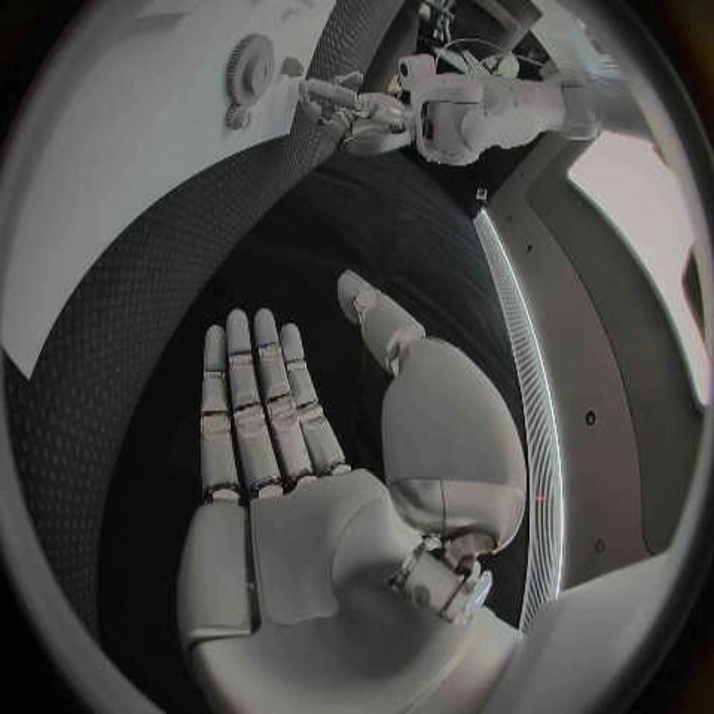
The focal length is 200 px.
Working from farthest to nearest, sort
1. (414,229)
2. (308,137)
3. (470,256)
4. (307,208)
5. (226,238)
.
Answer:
(470,256) → (414,229) → (307,208) → (308,137) → (226,238)

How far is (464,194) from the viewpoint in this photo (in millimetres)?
2188

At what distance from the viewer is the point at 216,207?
18.4 cm

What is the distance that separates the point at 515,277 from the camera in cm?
173.9

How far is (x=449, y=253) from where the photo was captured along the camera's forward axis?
140.4cm

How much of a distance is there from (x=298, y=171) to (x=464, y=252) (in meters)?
1.761

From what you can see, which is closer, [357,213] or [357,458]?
[357,458]

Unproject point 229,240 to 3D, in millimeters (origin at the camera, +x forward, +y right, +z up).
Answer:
(254, -184, 143)

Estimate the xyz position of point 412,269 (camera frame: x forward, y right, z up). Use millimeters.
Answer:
(1052, 342, 392)

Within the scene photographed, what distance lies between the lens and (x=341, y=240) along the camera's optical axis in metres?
0.890

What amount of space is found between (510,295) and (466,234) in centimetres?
73.9

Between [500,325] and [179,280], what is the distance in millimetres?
1928

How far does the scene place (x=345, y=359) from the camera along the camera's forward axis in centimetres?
66.2

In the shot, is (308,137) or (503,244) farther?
(503,244)

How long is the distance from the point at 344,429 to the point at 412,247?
1016 millimetres

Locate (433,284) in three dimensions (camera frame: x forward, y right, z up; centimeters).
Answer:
(109.0, 48.0, 34.1)

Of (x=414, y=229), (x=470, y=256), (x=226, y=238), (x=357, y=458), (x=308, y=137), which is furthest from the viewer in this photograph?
(x=470, y=256)

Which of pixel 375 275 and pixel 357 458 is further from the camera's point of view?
pixel 375 275

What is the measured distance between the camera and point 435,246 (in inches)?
52.14

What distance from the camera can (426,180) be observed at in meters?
2.058

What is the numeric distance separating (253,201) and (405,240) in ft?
3.572

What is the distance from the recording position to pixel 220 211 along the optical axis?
0.197 m

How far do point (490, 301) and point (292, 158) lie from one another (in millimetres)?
1772
